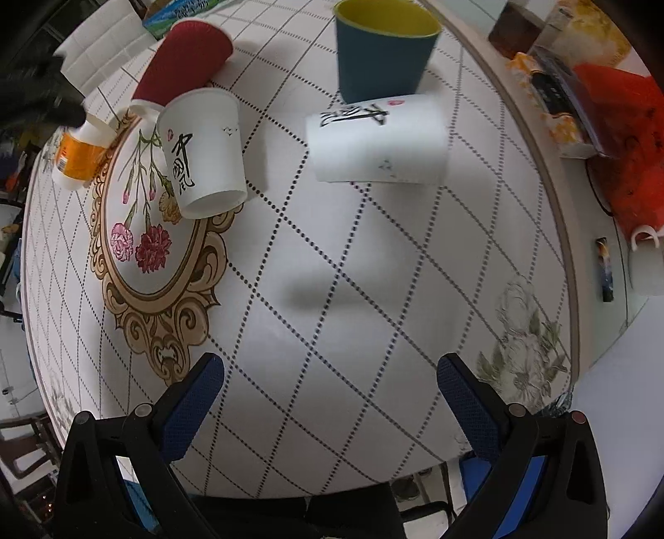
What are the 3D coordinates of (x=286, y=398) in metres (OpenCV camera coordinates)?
(-0.054, 0.145, 0.292)

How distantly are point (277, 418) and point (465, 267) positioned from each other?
12.10 inches

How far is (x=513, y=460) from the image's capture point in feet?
0.136

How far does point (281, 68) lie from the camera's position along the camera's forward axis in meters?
0.302

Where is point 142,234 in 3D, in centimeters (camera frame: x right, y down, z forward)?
(-28.3, -7.1, 30.5)

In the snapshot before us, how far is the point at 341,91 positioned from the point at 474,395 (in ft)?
1.161

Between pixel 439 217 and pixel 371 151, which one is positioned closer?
pixel 371 151

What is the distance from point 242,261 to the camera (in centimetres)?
29.8

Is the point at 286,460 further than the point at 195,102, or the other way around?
the point at 286,460

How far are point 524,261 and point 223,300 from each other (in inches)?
16.26

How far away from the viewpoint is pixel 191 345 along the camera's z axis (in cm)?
29.8

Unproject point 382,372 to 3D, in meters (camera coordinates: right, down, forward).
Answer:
(0.064, 0.109, 0.289)

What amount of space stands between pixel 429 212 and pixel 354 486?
39.4 centimetres

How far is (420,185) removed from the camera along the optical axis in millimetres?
293

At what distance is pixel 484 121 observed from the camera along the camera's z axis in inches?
11.41

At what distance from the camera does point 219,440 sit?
29.2 cm

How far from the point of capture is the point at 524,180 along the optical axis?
286 millimetres

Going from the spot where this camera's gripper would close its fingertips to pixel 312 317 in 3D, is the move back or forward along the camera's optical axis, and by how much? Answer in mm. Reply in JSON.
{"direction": "forward", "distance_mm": 164}

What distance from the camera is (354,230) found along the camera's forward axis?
29.4 centimetres

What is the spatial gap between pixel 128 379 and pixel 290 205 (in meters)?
0.382

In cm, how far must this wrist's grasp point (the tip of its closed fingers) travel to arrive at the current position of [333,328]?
16.4

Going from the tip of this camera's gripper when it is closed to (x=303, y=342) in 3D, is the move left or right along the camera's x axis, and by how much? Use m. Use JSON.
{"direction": "left", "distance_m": 0.032}

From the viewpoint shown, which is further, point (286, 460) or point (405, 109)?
point (286, 460)

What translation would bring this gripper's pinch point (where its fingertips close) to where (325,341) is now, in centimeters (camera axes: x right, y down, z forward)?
(-0.6, 3.3, 16.3)

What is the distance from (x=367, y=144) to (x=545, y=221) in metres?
0.312
